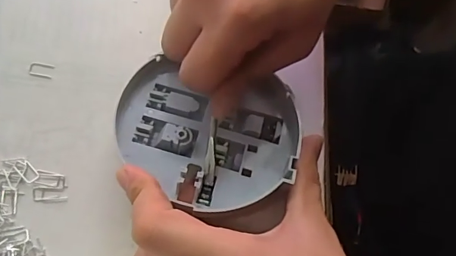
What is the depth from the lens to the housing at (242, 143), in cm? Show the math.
Edges: (115, 132), (300, 132)
Physical size parallel to the image plane ≈ 10.8 cm
Apparent size = 300 − 115 = 185 px
Focal length ≈ 440 px
Distance from the camera = focal length × physical size ÷ apparent size = 440 × 10.8 ÷ 185 = 25.7 cm
